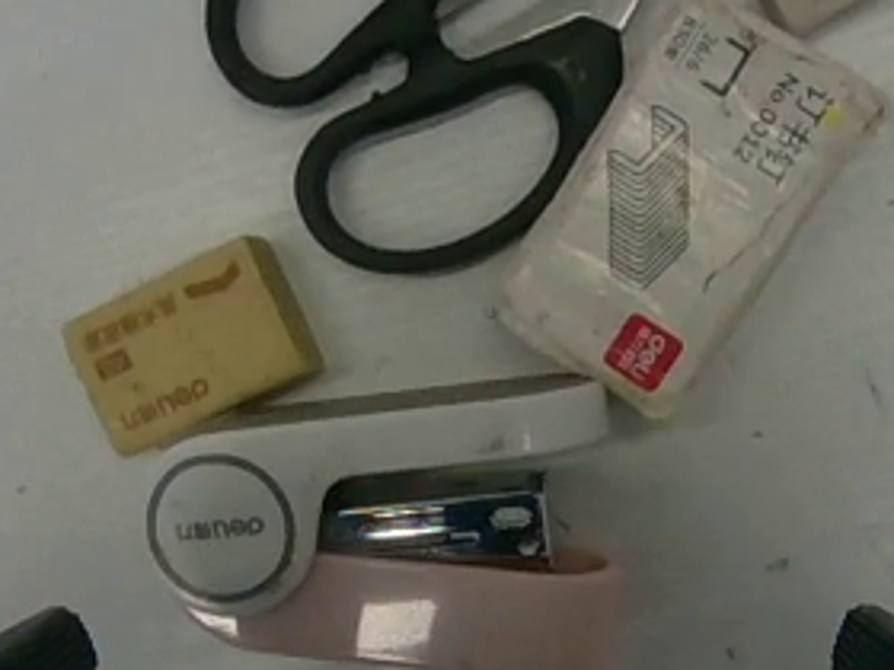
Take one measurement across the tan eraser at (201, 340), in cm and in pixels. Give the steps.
Real size ≈ 3.3 cm
Opposite edges: (88, 393), (291, 299)
Size in pixels = √((291 − 88)² + (393 − 299)²) = 224 px
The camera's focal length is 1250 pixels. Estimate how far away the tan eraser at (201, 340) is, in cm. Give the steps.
Depth = focal length × real size ÷ size in pixels = 1250 × 3.3 ÷ 224 = 18.4 cm
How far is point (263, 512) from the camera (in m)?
0.168
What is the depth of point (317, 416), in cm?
16.9
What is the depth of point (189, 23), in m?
0.185
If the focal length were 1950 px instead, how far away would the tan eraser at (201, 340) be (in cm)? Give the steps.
Depth = focal length × real size ÷ size in pixels = 1950 × 3.3 ÷ 224 = 28.7 cm
